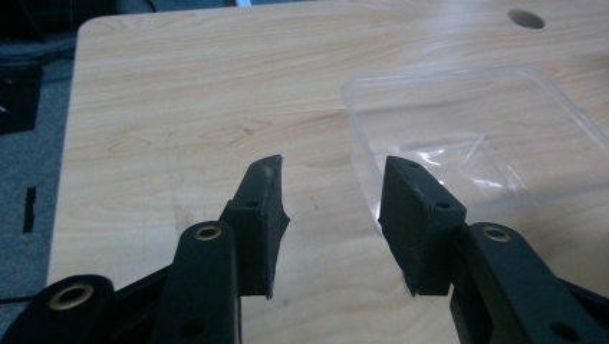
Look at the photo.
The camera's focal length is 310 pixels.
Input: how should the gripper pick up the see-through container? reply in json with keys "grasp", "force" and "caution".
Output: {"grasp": "pinch one of the side walls at the rim", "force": "gentle", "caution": "the thin clear plastic may flex and its edges can be hard to see"}
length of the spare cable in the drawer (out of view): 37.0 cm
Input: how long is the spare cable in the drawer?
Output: the spare cable in the drawer is 37.0 cm long.
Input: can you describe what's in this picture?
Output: a black two-fingered gripper reaches over a light wooden table with a clear plastic container on the right and a dark carpeted floor off to the left.
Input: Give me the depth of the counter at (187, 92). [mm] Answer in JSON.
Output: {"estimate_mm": 289}
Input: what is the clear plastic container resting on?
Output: the clear plastic container is resting on a light wood-grain tabletop.
